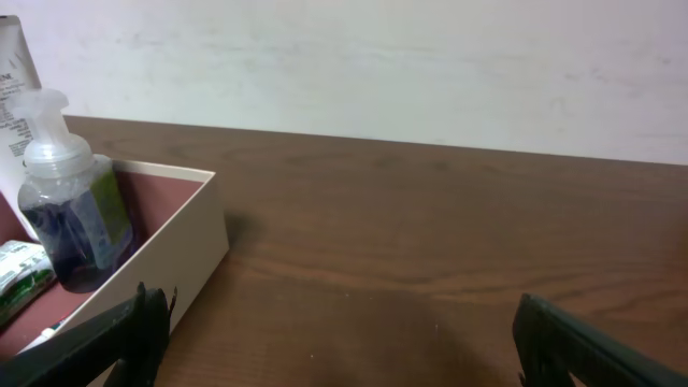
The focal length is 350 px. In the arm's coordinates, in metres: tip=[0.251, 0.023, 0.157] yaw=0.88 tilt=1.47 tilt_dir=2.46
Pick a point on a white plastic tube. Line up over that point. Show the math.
White plastic tube: at (17, 60)
Going straight down, the gripper lands: below the image
Gap right in the image ~ -0.258 m
Gap up in the image ~ 0.221 m
Image right, in the arm's axes = (cos(yaw), sin(yaw)) = (cos(0.88), sin(0.88)) = (0.637, 0.771)
Image up, in the arm's axes = (-sin(yaw), cos(yaw)) = (-0.771, 0.637)
Move = gap right * image right + gap up * image up = -0.258 * (0.637, 0.771) + 0.221 * (-0.771, 0.637) = (-0.335, -0.058) m
Target = tip + move = (0.251, 0.023) + (-0.335, -0.058) = (-0.084, -0.035) m
Length of the move = sqrt((-0.335)**2 + (-0.058)**2) = 0.340 m
Lined up already (within 0.02 m)? 0.340 >= 0.02, so no
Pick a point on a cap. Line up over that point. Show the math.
Cap: at (58, 156)
Going straight down, the gripper lands: below the image
Gap right in the image ~ -0.215 m
Gap up in the image ~ 0.171 m
Image right, in the arm's axes = (cos(yaw), sin(yaw)) = (cos(0.88), sin(0.88)) = (0.637, 0.771)
Image up, in the arm's axes = (-sin(yaw), cos(yaw)) = (-0.771, 0.637)
Move = gap right * image right + gap up * image up = -0.215 * (0.637, 0.771) + 0.171 * (-0.771, 0.637) = (-0.269, -0.057) m
Target = tip + move = (0.251, 0.023) + (-0.269, -0.057) = (-0.018, -0.034) m
Length of the move = sqrt((-0.269)**2 + (-0.057)**2) = 0.275 m
Lined up already (within 0.02 m)? 0.275 >= 0.02, so no
